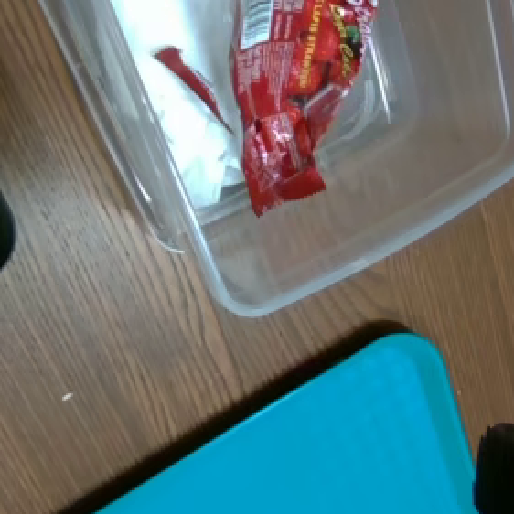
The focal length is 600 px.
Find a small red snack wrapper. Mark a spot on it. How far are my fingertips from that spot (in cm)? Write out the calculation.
Where the fingertips would meet: at (191, 446), depth ~ 9.5 cm
Small red snack wrapper: at (306, 2), depth ~ 26.7 cm
Ahead = object depth - fingertip depth = 26.7 - 9.5 = 17.2 cm
Right of the fingertips ~ 5.0 cm
Down from the fingertips ~ -13.9 cm
Distance = sqrt(ahead**2 + right**2 + down**2) = sqrt(17.2**2 + 5.0**2 + (-13.9)**2) = 22.7 cm
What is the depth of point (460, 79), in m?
0.323
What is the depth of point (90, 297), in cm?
33.3
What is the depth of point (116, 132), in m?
0.317
